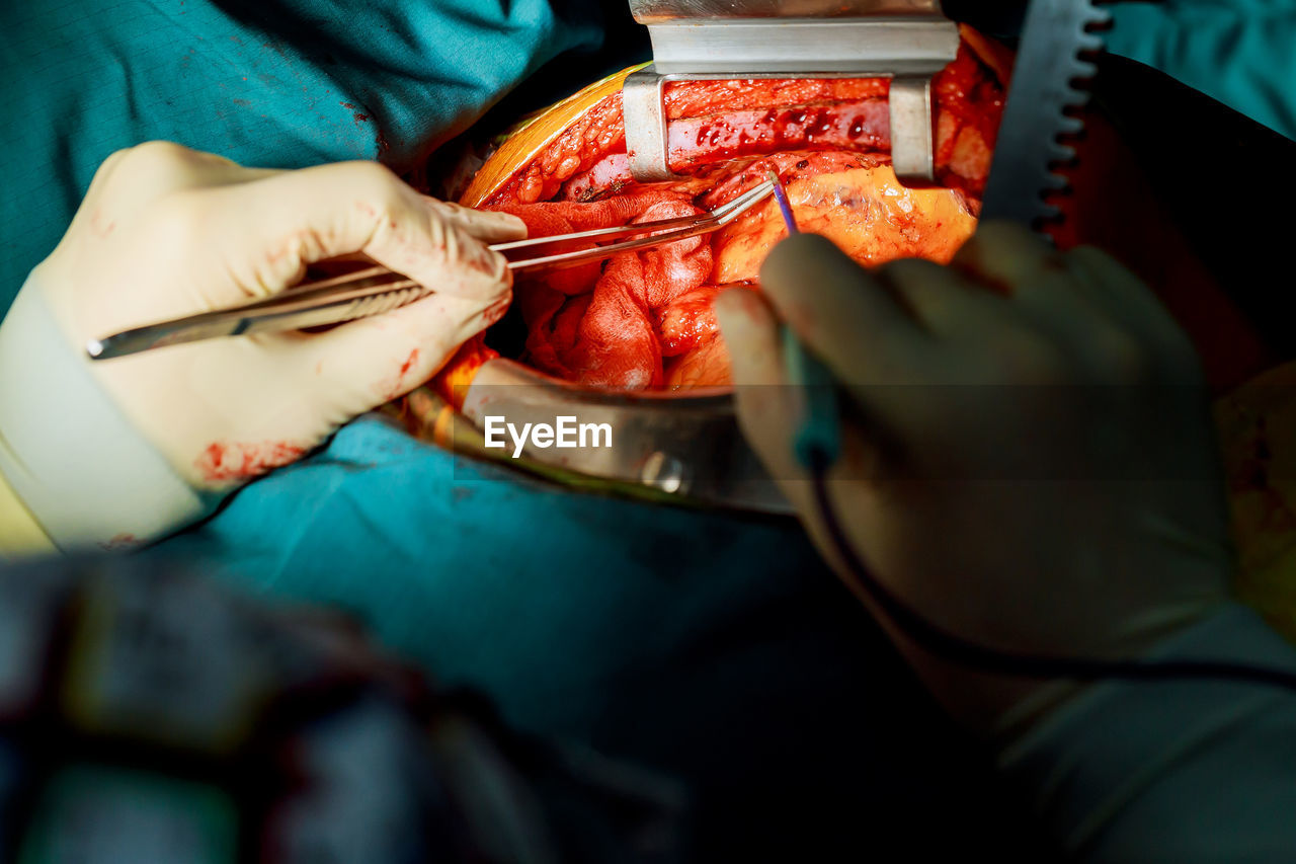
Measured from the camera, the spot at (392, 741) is 0.122 m away.
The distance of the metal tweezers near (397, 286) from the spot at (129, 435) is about 0.095 m.
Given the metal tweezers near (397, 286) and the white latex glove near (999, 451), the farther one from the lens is the metal tweezers.
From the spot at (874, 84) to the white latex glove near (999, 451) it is 0.174 m.
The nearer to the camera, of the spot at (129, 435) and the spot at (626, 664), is the spot at (626, 664).
